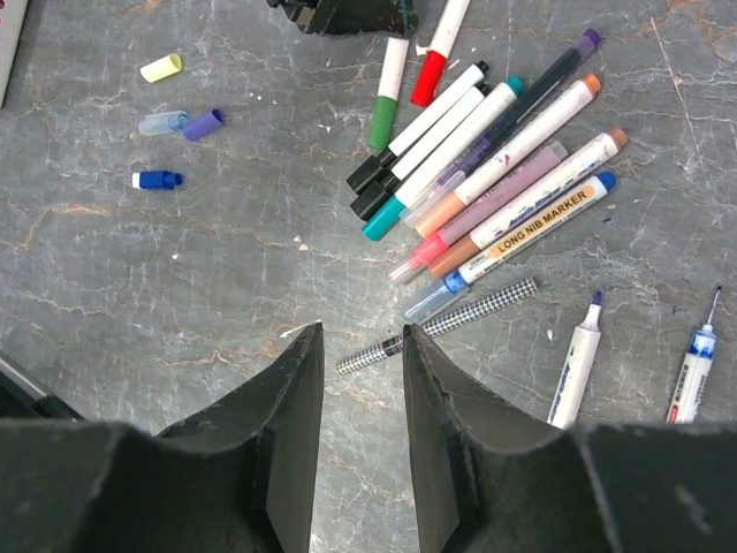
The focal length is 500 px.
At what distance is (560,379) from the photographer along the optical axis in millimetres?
263

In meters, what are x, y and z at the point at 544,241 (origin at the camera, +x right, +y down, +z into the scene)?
(0.096, -0.019, 0.273)

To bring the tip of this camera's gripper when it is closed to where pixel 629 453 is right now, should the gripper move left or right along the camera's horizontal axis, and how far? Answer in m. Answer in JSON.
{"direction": "right", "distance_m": 0.019}

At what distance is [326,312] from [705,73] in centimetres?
24.3

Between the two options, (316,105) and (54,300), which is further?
(54,300)

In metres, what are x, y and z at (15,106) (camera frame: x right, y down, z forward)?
(-0.320, -0.154, 0.448)

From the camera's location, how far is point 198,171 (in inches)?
14.37

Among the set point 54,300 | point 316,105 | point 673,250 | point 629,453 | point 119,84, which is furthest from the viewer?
point 54,300

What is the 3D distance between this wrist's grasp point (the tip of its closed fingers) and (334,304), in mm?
173

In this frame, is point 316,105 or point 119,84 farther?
point 119,84

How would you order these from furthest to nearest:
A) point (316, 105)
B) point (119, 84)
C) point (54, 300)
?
point (54, 300) > point (119, 84) > point (316, 105)

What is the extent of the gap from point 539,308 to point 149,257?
287mm

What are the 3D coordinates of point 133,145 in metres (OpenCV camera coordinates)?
(-0.186, -0.103, 0.391)

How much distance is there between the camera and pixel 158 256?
0.38m

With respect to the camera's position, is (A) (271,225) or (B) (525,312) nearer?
(B) (525,312)

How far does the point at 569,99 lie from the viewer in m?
0.26

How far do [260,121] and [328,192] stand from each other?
2.96 inches

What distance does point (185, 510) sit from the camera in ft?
0.15

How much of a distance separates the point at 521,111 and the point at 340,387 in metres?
0.20

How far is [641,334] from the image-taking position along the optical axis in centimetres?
25.3

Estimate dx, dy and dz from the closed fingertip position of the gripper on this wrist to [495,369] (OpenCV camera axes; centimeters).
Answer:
(7.4, 3.5, 13.2)

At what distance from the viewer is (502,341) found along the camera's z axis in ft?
0.92

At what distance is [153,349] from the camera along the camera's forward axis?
1.250 feet

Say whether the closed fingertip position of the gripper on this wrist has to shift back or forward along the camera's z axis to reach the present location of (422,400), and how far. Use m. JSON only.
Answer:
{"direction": "back", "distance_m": 0.052}

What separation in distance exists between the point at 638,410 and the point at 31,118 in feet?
1.70

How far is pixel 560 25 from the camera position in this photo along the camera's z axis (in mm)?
270

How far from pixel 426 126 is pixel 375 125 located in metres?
0.03
